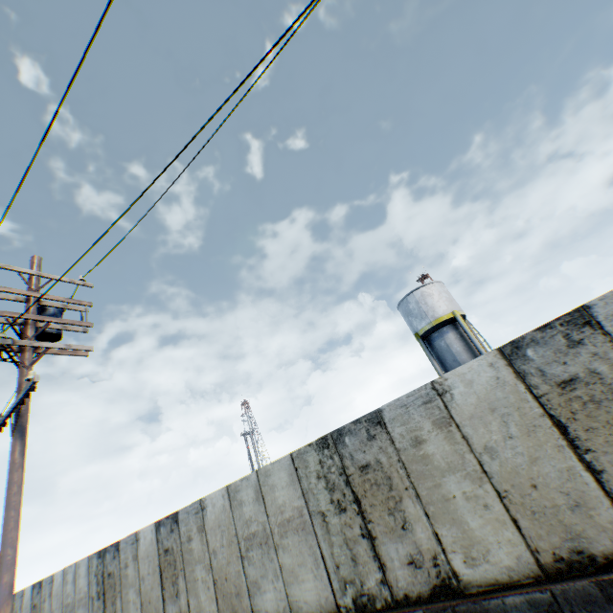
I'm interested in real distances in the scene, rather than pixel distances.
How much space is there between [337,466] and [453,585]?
2.50 m

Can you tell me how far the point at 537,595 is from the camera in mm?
4184

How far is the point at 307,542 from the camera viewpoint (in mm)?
6410

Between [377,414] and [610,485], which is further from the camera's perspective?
[377,414]

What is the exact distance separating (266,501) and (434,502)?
3.95m

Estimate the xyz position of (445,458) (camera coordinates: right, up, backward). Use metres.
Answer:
(2.37, -2.58, -5.21)

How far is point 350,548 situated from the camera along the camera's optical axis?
5.87 meters

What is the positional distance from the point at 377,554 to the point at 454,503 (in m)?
1.78

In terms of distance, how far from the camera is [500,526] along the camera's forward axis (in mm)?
4598

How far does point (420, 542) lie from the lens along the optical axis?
5184 millimetres

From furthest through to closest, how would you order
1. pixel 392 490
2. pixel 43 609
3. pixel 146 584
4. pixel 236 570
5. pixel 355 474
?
pixel 43 609, pixel 146 584, pixel 236 570, pixel 355 474, pixel 392 490

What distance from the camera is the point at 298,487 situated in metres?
6.82

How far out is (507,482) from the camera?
4652mm

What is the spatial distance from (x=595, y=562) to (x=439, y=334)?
1968 cm

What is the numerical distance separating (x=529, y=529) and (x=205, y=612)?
7.99m

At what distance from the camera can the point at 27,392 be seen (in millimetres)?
5395

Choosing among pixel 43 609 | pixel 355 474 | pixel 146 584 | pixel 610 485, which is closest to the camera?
pixel 610 485

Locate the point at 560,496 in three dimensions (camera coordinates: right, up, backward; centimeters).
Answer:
(354, -265, -427)

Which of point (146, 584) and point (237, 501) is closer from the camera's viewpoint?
point (237, 501)

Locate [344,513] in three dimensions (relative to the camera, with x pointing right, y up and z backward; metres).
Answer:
(0.75, -4.10, -6.07)

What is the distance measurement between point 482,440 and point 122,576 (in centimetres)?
1236

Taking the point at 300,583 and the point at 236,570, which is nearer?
the point at 300,583

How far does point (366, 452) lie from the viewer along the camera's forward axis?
605 centimetres
